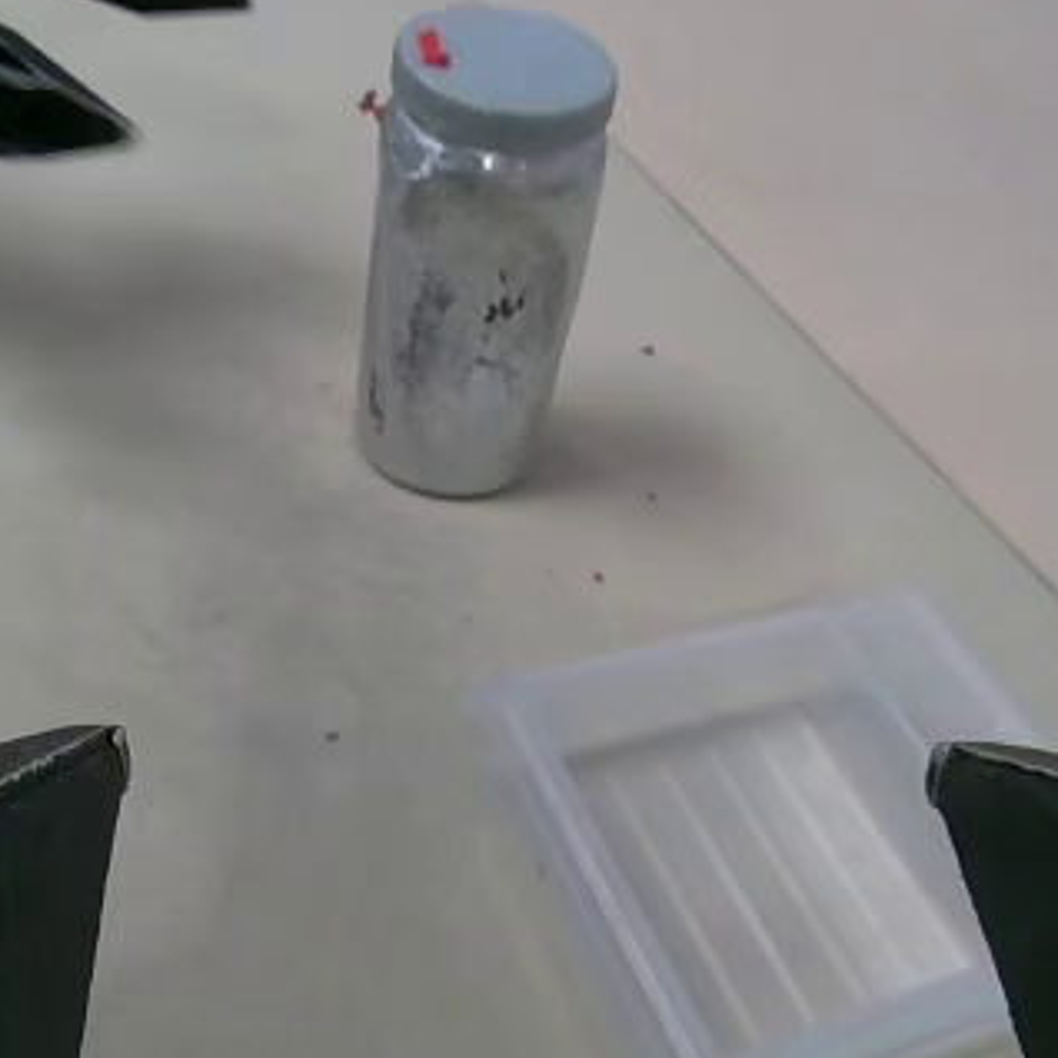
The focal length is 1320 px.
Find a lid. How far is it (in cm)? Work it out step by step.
Pixel: (487, 74)
Opposite edges: (393, 67), (618, 92)
Span in pixels = sqrt((618 - 393)^2 + (92 - 67)^2) = 226 px
True span: about 4.9 cm
Distance = focal length * true span / span in pixels = 1320 * 4.9 / 226 = 28.6 cm
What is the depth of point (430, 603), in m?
0.32
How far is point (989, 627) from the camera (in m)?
0.34
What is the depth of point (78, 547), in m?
0.32
